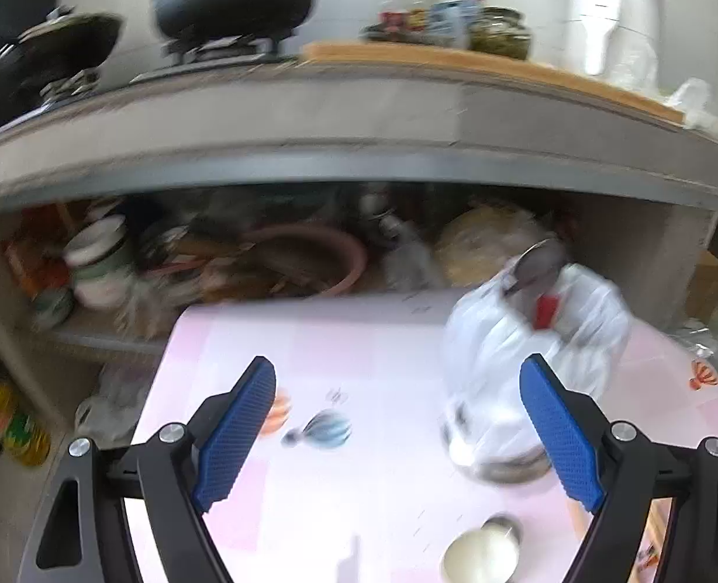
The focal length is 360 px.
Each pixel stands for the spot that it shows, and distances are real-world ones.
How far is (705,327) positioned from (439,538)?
2.553 ft

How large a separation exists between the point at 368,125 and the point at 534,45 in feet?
2.346

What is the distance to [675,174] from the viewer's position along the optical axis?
0.921 feet

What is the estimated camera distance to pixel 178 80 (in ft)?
0.812

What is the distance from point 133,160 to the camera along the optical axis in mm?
286

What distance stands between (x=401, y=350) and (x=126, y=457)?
1.145 ft

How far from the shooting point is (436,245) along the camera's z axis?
61.6 cm

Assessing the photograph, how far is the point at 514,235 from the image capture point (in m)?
0.491

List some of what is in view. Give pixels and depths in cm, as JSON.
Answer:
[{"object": "spoon", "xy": [482, 562], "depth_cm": 19.7}, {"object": "holder", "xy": [492, 368], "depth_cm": 21.1}]

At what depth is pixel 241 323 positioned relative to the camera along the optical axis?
42.0 cm

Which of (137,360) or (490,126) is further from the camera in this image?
(137,360)

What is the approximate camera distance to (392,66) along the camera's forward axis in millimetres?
247

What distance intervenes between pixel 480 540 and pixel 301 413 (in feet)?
0.664

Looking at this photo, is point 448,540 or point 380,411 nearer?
point 448,540

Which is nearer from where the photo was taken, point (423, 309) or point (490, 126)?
point (490, 126)

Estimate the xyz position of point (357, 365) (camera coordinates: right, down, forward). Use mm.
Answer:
(-2, 80, 385)

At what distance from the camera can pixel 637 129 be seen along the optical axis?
25.9cm

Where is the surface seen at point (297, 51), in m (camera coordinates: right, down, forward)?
(-0.155, -0.537, 0.675)
